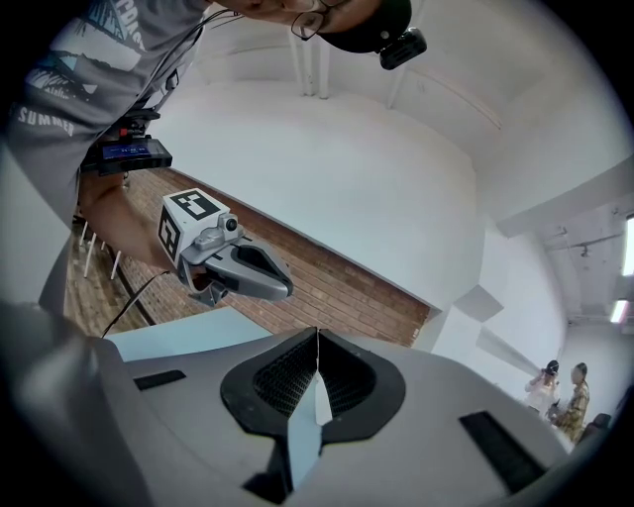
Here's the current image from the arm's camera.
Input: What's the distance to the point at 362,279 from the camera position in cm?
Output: 95.0 cm
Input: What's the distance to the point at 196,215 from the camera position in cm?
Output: 14.6 cm
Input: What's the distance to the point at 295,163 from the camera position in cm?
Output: 93.9 cm
